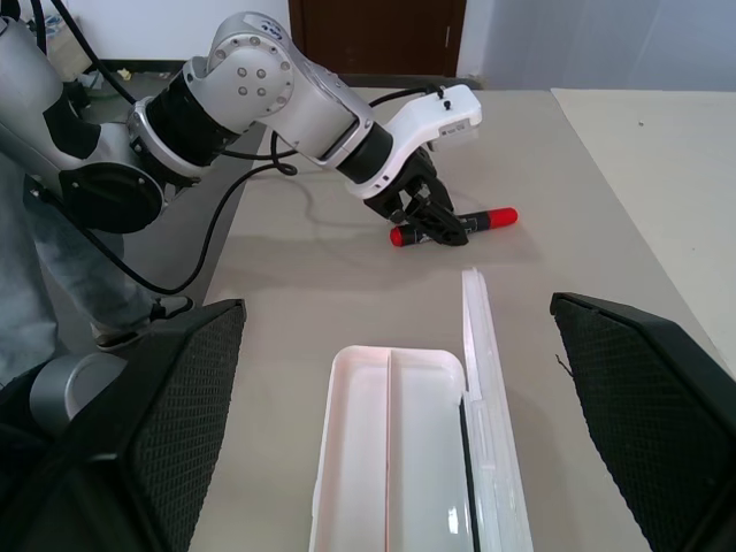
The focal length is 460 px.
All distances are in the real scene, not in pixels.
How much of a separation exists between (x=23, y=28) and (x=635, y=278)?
46.0 centimetres

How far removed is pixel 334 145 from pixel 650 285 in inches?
10.80

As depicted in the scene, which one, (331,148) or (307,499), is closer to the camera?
(307,499)

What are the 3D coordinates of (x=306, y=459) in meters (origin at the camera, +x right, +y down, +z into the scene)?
(-0.032, 0.108, 0.266)

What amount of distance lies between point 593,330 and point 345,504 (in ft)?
0.68

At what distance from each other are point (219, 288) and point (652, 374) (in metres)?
0.34

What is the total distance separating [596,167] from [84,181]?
1.555 feet

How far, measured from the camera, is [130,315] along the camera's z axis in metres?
1.13

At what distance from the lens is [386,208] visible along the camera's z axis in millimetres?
371

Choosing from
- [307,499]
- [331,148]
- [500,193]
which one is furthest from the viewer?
[500,193]

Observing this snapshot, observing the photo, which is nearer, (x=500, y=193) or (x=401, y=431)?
(x=401, y=431)

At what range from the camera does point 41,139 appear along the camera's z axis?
0.28 meters

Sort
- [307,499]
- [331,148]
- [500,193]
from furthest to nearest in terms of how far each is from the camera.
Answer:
1. [500,193]
2. [331,148]
3. [307,499]

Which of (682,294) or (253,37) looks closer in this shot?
(253,37)

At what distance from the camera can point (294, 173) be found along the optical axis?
1.553 feet

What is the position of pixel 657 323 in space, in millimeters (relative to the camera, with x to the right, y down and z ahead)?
(49, 8, 75)

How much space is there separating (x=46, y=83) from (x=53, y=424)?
0.28m

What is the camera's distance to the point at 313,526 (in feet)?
0.78

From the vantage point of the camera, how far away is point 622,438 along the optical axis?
76 mm

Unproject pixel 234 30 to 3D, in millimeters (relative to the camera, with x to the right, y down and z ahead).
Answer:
(-76, -147, 270)

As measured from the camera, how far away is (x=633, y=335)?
74 millimetres

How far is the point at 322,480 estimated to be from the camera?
0.822ft

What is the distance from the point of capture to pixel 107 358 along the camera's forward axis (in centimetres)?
42.8
